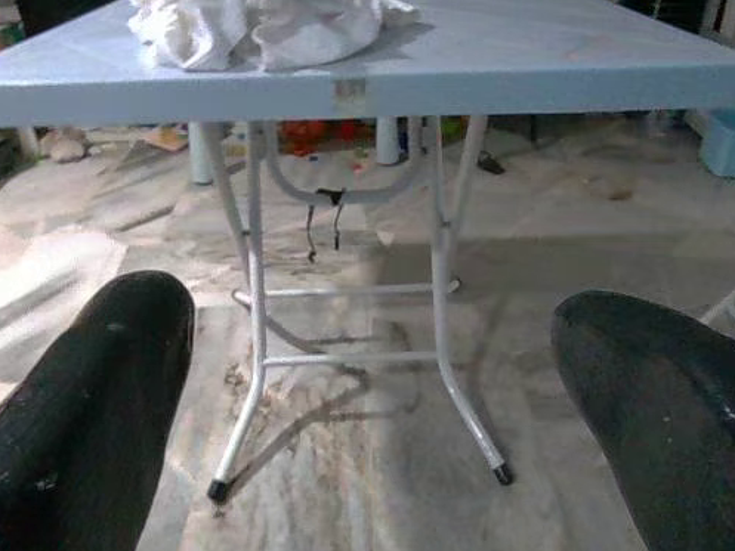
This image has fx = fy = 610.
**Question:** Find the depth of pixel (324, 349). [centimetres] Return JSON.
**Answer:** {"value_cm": 130.7}

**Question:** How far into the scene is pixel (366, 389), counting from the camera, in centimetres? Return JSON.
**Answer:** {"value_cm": 120.6}

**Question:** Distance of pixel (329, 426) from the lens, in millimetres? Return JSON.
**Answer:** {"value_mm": 1128}

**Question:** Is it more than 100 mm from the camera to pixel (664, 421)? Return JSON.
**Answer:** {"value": false}

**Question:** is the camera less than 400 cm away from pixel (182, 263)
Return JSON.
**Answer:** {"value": true}

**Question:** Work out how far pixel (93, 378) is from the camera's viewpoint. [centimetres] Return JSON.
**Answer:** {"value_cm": 6.7}

